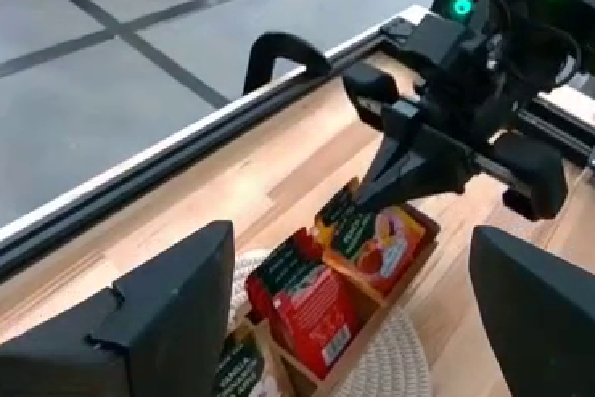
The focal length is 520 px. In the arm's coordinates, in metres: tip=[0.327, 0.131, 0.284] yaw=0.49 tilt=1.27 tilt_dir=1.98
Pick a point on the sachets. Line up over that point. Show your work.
Sachets: at (311, 301)
Going straight down, the gripper lands: below the picture
Gap right in the picture ≈ 0.032 m
Gap up in the picture ≈ 0.137 m
Picture right, in the arm's axes = (cos(yaw), sin(yaw)) = (cos(0.49), sin(0.49)) = (0.882, 0.471)
Picture up, in the arm's axes = (-sin(yaw), cos(yaw)) = (-0.471, 0.882)
Move = gap right · picture right + gap up · picture up = 0.032 · (0.882, 0.471) + 0.137 · (-0.471, 0.882) = (-0.036, 0.136) m
New position = tip + move = (0.327, 0.131) + (-0.036, 0.136) = (0.291, 0.267) m
Distance to move = √((-0.036)² + 0.136²) = 0.141 m
Lined up before moving (within 0.02 m)? 0.141 ≥ 0.02, so no
